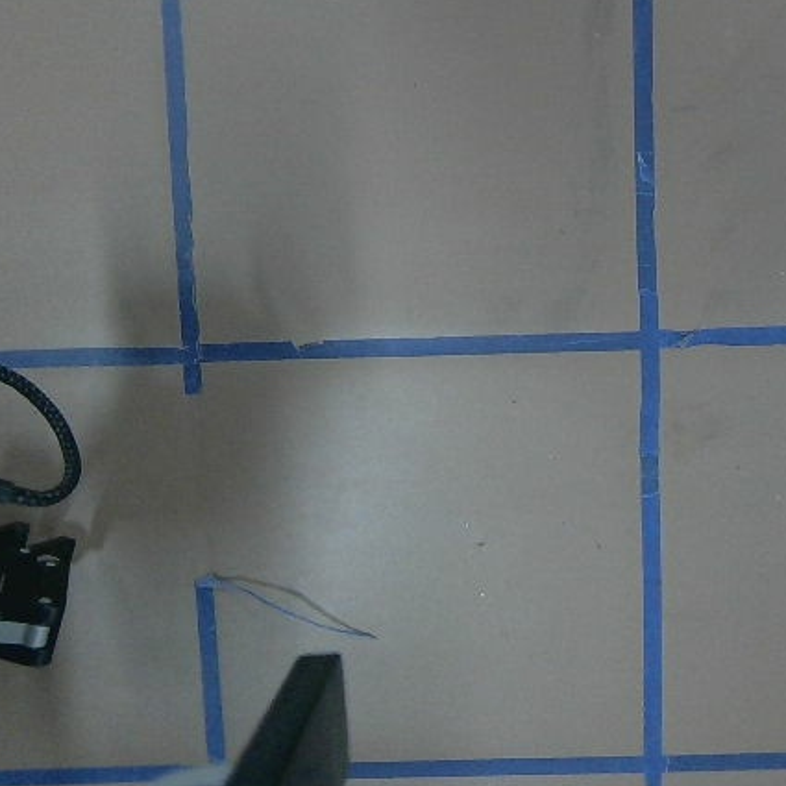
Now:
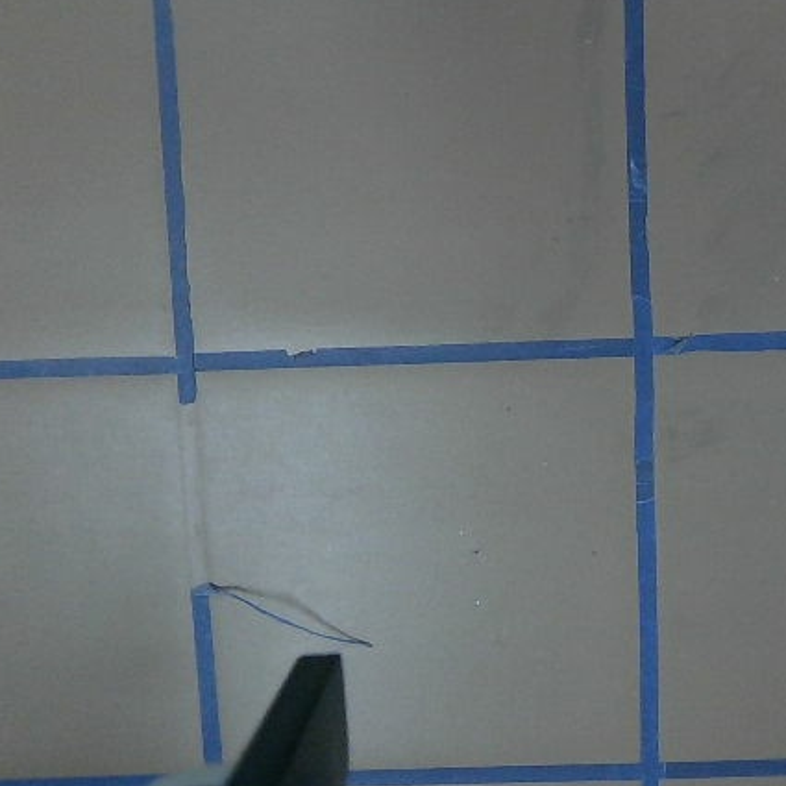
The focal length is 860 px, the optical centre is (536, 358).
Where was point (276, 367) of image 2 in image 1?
[282, 358]
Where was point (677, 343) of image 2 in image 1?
[684, 337]
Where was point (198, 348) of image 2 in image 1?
[204, 339]
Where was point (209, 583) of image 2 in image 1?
[213, 574]
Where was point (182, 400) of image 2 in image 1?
[186, 391]
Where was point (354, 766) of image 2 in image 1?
[356, 758]
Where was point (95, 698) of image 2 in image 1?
[97, 689]
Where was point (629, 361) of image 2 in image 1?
[635, 355]
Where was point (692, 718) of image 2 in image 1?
[695, 712]
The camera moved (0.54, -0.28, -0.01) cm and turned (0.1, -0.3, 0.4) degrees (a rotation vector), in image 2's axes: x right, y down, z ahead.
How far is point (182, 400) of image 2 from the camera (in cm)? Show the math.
Same point in image 1: (186, 391)
Lens distortion: small
With the camera's turn undone = (186, 391) rotated by (-0.1, 0.3, -0.4) degrees = (191, 395)
Disparity in x = 191 - 182 = 9 px, too small to triangulate
Depth ≈ 46.5 cm
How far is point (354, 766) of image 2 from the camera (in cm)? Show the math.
Same point in image 1: (356, 758)
Lens distortion: small
With the camera's turn undone = (356, 758) rotated by (-0.1, 0.3, -0.4) degrees = (363, 761)
Disparity in x = 363 - 354 = 9 px, too small to triangulate
Depth ≈ 48.6 cm
